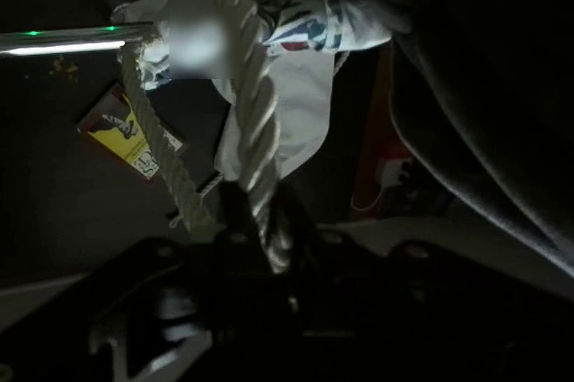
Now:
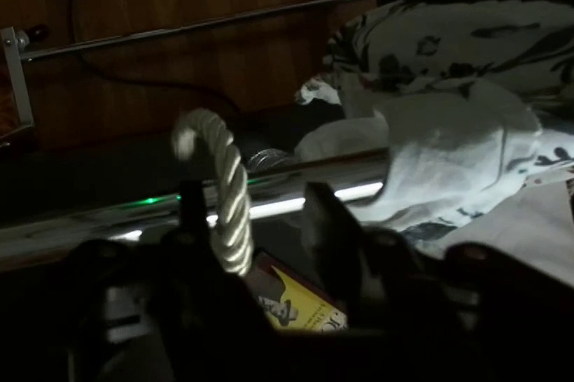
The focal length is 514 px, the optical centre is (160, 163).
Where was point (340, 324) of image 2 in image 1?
[167, 141]
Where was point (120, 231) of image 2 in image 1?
[2, 49]
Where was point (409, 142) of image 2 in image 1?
[165, 20]
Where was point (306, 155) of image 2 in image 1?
[127, 17]
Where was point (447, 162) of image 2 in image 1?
[180, 34]
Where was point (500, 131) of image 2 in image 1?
[209, 21]
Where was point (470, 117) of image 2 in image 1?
[201, 11]
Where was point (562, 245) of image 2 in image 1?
[318, 100]
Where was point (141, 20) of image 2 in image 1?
out of view
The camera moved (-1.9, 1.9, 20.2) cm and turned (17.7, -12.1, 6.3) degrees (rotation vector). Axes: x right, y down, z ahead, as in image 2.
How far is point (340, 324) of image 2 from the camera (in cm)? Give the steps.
Same point in image 1: (167, 141)
Lens distortion: small
With the camera's turn undone = (167, 141) rotated by (-17.7, 12.1, -6.3) degrees = (287, 298)
Parallax in x = 287 - 340 = -53 px
Pixels from centre = 287 - 160 = 127 px
Depth = (focal length * move right - pixels from centre * move ahead) / parallax = (514 * (-1.9) - 127 * 20.2) / (-53) = (-976.6 - 2565.4) / (-53) = -3542 / (-53) = 66.8 cm
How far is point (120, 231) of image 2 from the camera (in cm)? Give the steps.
Same point in image 1: (2, 49)
Lens distortion: small
With the camera's turn undone = (2, 49) rotated by (-17.7, 12.1, -6.3) degrees = (115, 223)
Parallax in y = 223 - 231 = -8 px, too small to triangulate
Depth: about 21.6 cm
